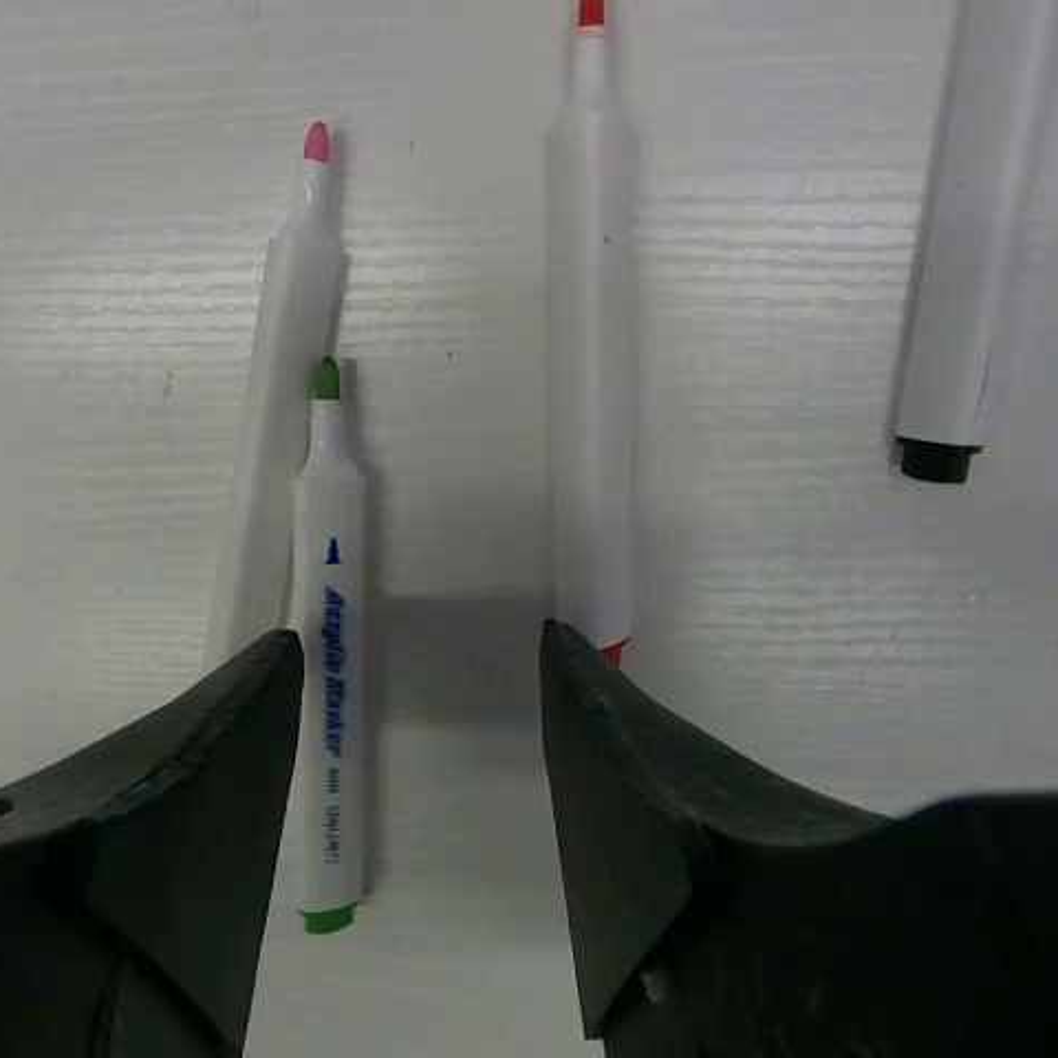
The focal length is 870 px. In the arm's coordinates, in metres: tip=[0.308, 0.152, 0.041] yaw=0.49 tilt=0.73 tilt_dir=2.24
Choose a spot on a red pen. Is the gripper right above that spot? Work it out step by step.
Red pen: pixel (591, 331)
Where the gripper would land: (435, 624)
Offset right in the image ≈ 0.028 m
Offset up in the image ≈ 0.053 m
Image right, in the arm's axes = (cos(yaw), sin(yaw)) = (cos(0.49), sin(0.49)) = (0.882, 0.471)
Image up, in the arm's axes = (-sin(yaw), cos(yaw)) = (-0.471, 0.882)
Move = offset right × image right + offset up × image up = 0.028 × (0.882, 0.471) + 0.053 × (-0.471, 0.882) = (0.000, 0.060) m
Goal = tip + move = (0.308, 0.152) + (0.000, 0.060) = (0.308, 0.212) m
Distance to move = √(0.000² + 0.060²) = 0.060 m
Lined up (within 0.02 m)? 0.060 ≥ 0.02, so no
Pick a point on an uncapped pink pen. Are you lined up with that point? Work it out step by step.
Uncapped pink pen: pixel (281, 419)
Where the gripper would land: (435, 624)
Offset right in the image ≈ -0.027 m
Offset up in the image ≈ 0.039 m
Image right, in the arm's axes = (cos(yaw), sin(yaw)) = (cos(0.49), sin(0.49)) = (0.882, 0.471)
Image up, in the arm's axes = (-sin(yaw), cos(yaw)) = (-0.471, 0.882)
Move = offset right × image right + offset up × image up = -0.027 × (0.882, 0.471) + 0.039 × (-0.471, 0.882) = (-0.042, 0.022) m
Goal = tip + move = (0.308, 0.152) + (-0.042, 0.022) = (0.266, 0.174) m
Distance to move = √((-0.042)² + 0.022²) = 0.047 m
Lined up (within 0.02 m)? 0.047 ≥ 0.02, so no
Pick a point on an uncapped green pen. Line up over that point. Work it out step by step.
Uncapped green pen: pixel (329, 662)
Where the gripper would land: (435, 624)
Offset right in the image ≈ -0.019 m
Offset up in the image ≈ -0.006 m
Image right, in the arm's axes = (cos(yaw), sin(yaw)) = (cos(0.49), sin(0.49)) = (0.882, 0.471)
Image up, in the arm's axes = (-sin(yaw), cos(yaw)) = (-0.471, 0.882)
Move = offset right × image right + offset up × image up = -0.019 × (0.882, 0.471) + (-0.006) × (-0.471, 0.882) = (-0.014, -0.014) m
Goal = tip + move = (0.308, 0.152) + (-0.014, -0.014) = (0.294, 0.138) m
Distance to move = √((-0.014)² + (-0.014)²) = 0.01980 m
Lined up before the move (within 0.02 m)? 0.01980 < 0.02, so yes
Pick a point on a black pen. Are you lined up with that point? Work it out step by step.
Black pen: pixel (975, 221)
Where the gripper would land: (435, 624)
Offset right in the image ≈ 0.087 m
Offset up in the image ≈ 0.068 m
Image right, in the arm's axes = (cos(yaw), sin(yaw)) = (cos(0.49), sin(0.49)) = (0.882, 0.471)
Image up, in the arm's axes = (-sin(yaw), cos(yaw)) = (-0.471, 0.882)
Move = offset right × image right + offset up × image up = 0.087 × (0.882, 0.471) + 0.068 × (-0.471, 0.882) = (0.045, 0.101) m
Goal = tip + move = (0.308, 0.152) + (0.045, 0.101) = (0.353, 0.253) m
Distance to move = √(0.045² + 0.101²) = 0.111 m
Lined up (within 0.02 m)? 0.111 ≥ 0.02, so no
